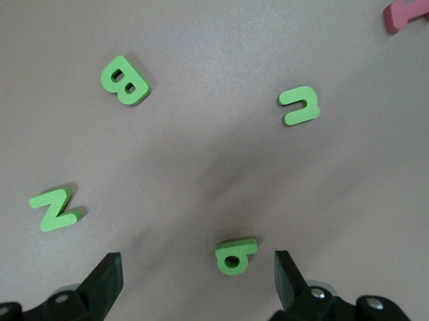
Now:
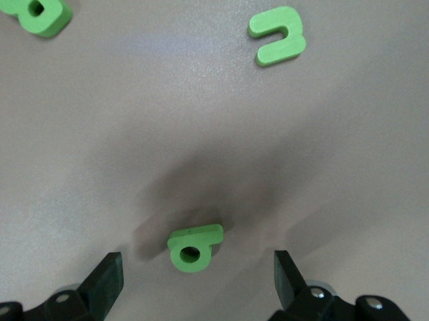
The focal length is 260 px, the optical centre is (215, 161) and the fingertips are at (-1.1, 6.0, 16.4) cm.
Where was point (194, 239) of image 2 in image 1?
[235, 250]
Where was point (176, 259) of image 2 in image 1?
[221, 264]
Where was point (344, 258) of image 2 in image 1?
[348, 266]
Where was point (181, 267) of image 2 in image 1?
[225, 270]
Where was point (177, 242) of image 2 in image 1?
[223, 252]
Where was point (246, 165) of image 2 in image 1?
[274, 195]
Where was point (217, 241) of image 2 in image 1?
[252, 252]
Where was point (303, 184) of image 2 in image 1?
[318, 209]
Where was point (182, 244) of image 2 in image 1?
[226, 254]
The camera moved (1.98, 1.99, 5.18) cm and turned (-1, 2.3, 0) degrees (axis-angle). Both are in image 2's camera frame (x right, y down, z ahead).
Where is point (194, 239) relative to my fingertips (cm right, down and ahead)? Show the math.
In image 1: (235, 250)
Lens distortion: small
Corrected for the turn = (235, 250) rotated by (1, -2.3, 0) degrees = (224, 245)
Shift in x = 224 − 194 = 30 px
Pixels from centre = 224 − 215 = 9 px
Depth = (focal length × move right − pixels from centre × move ahead) / shift = (260 × 1.98 − 9 × 5.18) / 30 = (514.8 − 46.62) / 30 = 468.18 / 30 = 15.6 cm
Right of the camera = (x − centre x) × depth / focal length = (194 − 215) × 15.6 / 260 = -1.3 cm
Down from the camera = (y − centre y) × depth / focal length = (239 − 161) × 15.6 / 260 = 4.7 cm
Offset = (right, down, depth) − fingertips = (-1.3, 4.7, 15.6) − (-1.1, 6.0, 16.4) = (-0.2, -1.3, -0.8) cm
If I closed now, would that point be between the fingertips? maybe
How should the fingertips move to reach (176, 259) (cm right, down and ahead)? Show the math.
In image 1: (221, 264)
Lens distortion: small
Corrected for the turn = (221, 264) rotated by (1, -2.3, 0) degrees = (211, 259)
Shift in x = 211 − 176 = 35 px
Pixels from centre = 211 − 215 = -4 px
Depth = (focal length × move right − pixels from centre × move ahead) / shift = (260 × 1.98 − (-4) × 5.18) / 35 = (514.8 − (-20.72)) / 35 = 535.52 / 35 = 15.3 cm
Right of the camera = (x − centre x) × depth / focal length = (176 − 215) × 15.3 / 260 = -2.3 cm
Down from the camera = (y − centre y) × depth / focal length = (259 − 161) × 15.3 / 260 = 5.8 cm
Offset = (right, down, depth) − fingertips = (-2.3, 5.8, 15.3) − (-1.1, 6.0, 16.4) = (-1.2, -0.2, -1.1) cm
If I closed now, would that point be between the fingertips? yes
